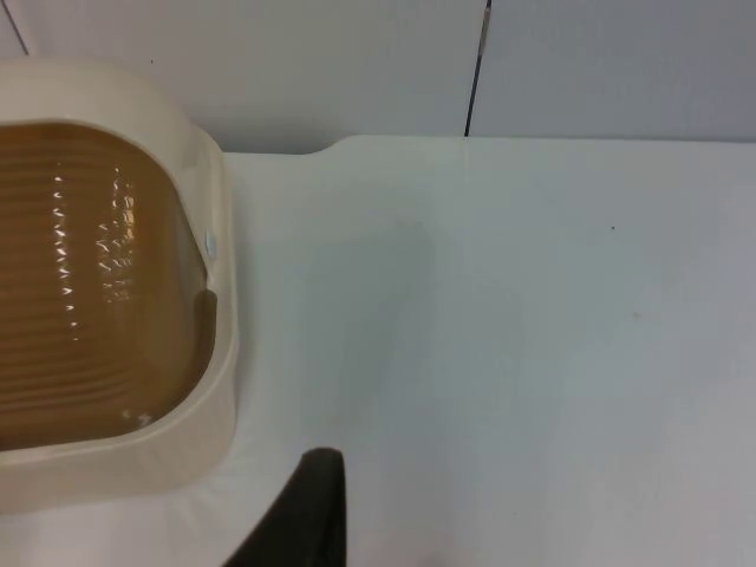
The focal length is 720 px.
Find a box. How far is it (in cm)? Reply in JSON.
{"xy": [219, 356], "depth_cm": 43.5}
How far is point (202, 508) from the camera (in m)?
0.510
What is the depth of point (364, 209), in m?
0.664
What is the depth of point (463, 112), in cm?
69.6
